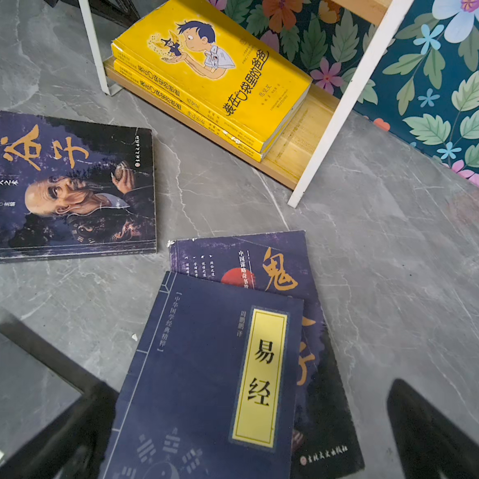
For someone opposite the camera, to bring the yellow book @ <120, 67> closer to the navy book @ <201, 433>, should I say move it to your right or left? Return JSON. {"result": "left"}
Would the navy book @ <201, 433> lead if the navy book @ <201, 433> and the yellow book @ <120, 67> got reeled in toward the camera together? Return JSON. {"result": "yes"}
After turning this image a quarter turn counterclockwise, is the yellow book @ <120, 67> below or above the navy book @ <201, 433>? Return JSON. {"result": "below"}
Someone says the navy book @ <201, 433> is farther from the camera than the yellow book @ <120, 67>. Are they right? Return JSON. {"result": "no"}
